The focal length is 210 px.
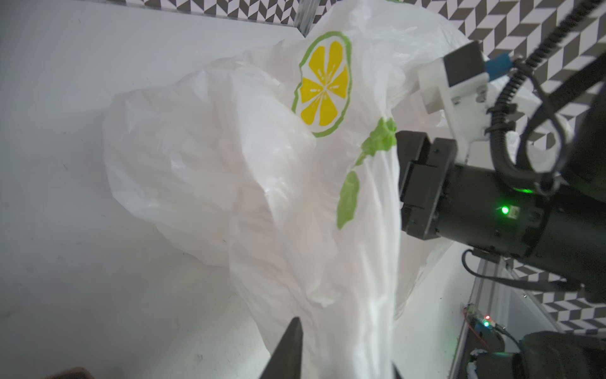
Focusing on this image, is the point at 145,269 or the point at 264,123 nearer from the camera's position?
the point at 264,123

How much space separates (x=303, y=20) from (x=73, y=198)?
613 millimetres

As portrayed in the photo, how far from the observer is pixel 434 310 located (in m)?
0.345

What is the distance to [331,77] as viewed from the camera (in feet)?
0.457

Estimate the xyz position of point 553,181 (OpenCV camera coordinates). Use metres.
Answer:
(0.125, -0.012, 0.115)

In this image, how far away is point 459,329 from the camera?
1.154ft

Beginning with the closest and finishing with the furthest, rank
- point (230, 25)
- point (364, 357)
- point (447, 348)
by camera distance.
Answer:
point (364, 357)
point (447, 348)
point (230, 25)

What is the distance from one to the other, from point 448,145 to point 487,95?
0.049m

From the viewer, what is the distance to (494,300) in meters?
0.427

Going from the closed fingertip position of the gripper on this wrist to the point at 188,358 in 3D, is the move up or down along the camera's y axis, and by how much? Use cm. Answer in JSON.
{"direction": "down", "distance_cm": 7.2}

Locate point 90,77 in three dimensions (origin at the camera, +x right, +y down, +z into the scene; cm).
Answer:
(-27.3, -13.9, 24.9)

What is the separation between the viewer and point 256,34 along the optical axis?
457 millimetres

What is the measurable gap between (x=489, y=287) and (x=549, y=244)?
407 millimetres

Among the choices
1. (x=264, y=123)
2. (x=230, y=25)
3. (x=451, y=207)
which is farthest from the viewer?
(x=230, y=25)

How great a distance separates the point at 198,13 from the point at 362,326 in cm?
56.4

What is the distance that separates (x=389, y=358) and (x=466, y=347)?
371mm

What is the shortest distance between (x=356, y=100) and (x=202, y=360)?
0.758ft

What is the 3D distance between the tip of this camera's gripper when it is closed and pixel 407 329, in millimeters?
268

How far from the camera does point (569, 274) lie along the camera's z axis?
12.2cm

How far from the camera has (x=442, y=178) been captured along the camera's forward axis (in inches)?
5.19

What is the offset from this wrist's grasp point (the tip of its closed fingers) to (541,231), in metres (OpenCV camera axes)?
(0.126, -0.037, 0.027)

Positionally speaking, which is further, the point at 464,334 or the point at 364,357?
the point at 464,334

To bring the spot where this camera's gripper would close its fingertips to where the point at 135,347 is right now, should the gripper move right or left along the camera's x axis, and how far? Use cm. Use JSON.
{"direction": "left", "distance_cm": 15.0}

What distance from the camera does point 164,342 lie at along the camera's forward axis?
0.584 ft

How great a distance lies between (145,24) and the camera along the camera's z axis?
326mm

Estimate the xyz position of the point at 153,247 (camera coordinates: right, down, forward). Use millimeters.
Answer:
(-163, 39, 203)

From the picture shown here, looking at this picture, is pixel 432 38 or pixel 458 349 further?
pixel 458 349
